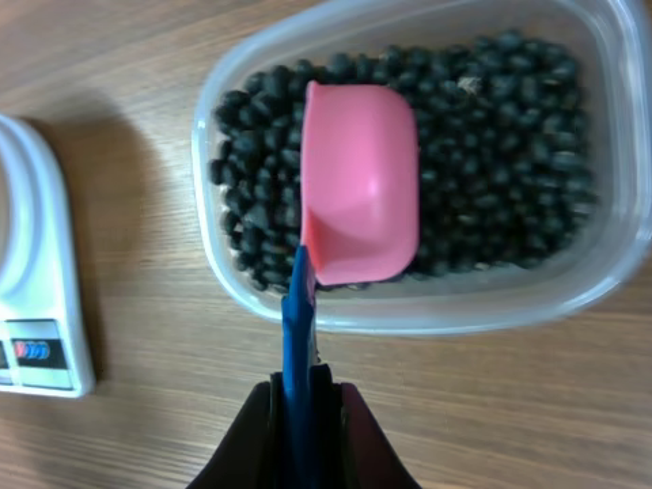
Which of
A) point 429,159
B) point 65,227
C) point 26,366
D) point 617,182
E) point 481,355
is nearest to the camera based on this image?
point 617,182

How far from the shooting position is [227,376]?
0.907 ft

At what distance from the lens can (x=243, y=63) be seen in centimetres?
17.3

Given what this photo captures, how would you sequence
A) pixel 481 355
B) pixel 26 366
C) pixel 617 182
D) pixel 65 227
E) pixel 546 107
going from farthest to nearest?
pixel 26 366
pixel 65 227
pixel 481 355
pixel 546 107
pixel 617 182

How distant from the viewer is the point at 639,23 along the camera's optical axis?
4.79 inches

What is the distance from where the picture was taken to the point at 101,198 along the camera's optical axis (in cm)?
30.8

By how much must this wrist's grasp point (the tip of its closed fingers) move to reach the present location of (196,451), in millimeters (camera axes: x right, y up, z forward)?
(-84, -105, 197)

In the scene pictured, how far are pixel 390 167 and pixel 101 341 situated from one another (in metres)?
0.28

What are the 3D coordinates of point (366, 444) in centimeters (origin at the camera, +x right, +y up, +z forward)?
(0.6, -3.0, 6.6)

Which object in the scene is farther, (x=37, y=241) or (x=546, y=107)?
(x=37, y=241)

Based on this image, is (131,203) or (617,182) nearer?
(617,182)

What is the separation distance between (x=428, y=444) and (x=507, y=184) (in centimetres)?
14.0

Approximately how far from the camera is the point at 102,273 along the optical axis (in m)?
0.31

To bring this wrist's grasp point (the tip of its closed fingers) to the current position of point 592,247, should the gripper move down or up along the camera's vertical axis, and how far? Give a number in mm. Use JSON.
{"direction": "up", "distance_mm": 34}

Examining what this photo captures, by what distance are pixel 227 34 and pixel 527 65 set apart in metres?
0.17

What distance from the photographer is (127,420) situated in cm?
31.6

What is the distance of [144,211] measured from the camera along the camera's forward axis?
0.961 ft

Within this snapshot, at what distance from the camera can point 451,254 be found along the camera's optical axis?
0.18 m

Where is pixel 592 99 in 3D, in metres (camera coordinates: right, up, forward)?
(0.091, 0.050, 0.153)

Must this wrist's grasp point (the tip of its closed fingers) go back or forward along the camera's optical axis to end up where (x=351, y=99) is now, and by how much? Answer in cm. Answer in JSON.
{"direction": "forward", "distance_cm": 5.0}

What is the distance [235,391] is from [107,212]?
6.11 inches

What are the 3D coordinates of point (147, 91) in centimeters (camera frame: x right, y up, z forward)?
(-11.8, 10.1, 28.4)

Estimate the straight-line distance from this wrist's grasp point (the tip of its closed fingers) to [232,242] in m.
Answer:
0.10

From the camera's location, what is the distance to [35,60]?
12.80 inches

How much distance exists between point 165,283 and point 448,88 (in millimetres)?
213

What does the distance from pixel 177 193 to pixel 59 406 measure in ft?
0.70
